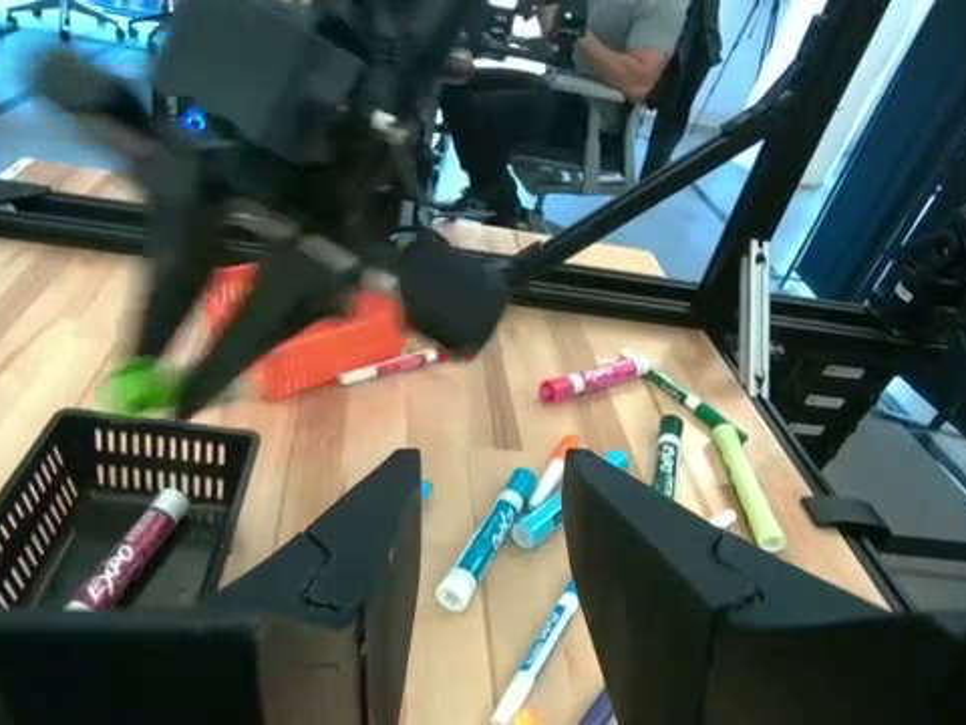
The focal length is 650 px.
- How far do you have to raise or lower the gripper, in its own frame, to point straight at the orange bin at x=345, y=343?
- down: 9.3 cm
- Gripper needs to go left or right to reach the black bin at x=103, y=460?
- left
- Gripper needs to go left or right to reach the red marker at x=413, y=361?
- left
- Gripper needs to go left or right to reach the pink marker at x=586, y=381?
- right
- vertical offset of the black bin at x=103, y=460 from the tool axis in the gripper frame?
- down: 12.3 cm
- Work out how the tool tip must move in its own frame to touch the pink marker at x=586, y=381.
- right: 11.3 cm, down: 14.0 cm, forward: 41.2 cm
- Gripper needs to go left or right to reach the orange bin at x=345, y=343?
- left
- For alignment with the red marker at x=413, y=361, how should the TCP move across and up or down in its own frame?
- left: 3.1 cm, down: 12.1 cm
